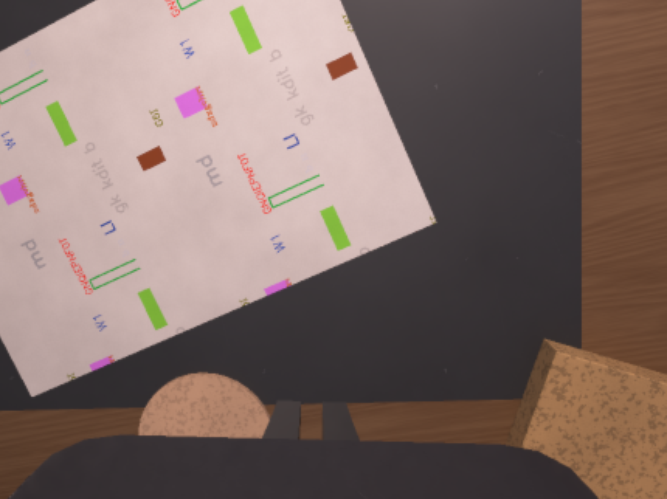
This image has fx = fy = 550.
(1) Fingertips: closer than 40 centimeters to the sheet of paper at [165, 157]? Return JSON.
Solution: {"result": true}
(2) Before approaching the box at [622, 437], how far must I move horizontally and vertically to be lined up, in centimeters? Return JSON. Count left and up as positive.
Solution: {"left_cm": -18.0, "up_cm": -8.7}
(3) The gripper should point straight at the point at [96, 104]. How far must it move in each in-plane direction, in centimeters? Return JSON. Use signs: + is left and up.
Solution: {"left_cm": 13.7, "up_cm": 10.9}
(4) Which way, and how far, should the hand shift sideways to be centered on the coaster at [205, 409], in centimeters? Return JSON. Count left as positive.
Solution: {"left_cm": 7.2}
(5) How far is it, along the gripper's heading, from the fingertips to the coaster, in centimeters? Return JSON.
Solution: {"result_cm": 19.7}
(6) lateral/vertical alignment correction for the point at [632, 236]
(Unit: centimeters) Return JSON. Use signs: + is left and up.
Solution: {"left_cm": -19.0, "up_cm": 2.9}
